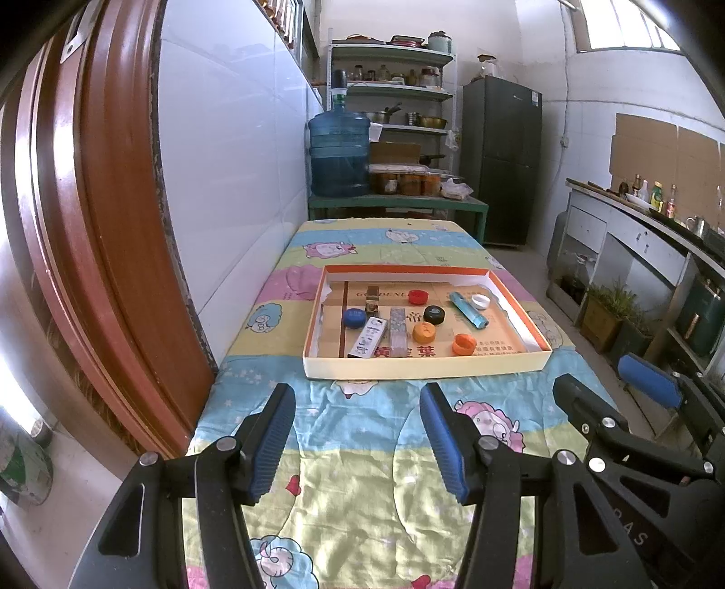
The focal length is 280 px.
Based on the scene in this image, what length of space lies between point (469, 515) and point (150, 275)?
0.331m

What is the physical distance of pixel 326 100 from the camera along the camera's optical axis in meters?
1.648

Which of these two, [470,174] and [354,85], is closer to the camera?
[354,85]

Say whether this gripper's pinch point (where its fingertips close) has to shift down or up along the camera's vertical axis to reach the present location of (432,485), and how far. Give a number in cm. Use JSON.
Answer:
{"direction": "down", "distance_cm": 10.6}

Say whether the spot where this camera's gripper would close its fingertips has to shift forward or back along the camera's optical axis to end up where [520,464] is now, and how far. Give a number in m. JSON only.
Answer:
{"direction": "back", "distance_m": 0.064}

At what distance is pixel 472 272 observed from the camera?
1.533ft

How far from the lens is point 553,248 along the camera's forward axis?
1.567 meters

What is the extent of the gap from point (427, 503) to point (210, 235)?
355mm

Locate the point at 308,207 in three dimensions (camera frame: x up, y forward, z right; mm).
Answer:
(463, 1101, -213)

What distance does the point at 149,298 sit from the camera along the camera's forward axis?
0.616ft

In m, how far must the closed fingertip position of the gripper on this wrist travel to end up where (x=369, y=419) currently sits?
0.141

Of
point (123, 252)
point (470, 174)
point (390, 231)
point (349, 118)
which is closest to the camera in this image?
point (123, 252)

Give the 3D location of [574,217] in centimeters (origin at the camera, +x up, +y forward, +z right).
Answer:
(55.4, 113.2, 119.8)

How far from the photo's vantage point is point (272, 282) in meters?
0.485

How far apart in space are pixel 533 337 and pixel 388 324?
20.5 centimetres

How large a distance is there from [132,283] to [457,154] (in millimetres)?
2392

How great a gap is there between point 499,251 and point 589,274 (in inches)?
38.60

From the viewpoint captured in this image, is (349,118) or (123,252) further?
(349,118)

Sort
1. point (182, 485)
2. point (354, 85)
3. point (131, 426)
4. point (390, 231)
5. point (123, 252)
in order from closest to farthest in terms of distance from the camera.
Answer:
point (182, 485), point (123, 252), point (131, 426), point (390, 231), point (354, 85)

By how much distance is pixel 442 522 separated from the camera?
16.8 cm

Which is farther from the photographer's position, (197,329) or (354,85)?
(354,85)

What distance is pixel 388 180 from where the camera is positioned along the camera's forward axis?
1119 millimetres

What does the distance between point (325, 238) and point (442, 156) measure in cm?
176.0

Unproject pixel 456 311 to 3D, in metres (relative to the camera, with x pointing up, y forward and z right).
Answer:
(0.009, 0.404, 0.147)

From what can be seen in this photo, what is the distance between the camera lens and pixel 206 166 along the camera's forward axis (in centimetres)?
25.5

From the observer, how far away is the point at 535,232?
2093 millimetres

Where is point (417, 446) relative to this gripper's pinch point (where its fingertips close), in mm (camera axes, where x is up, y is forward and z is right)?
(-82, 100, 53)
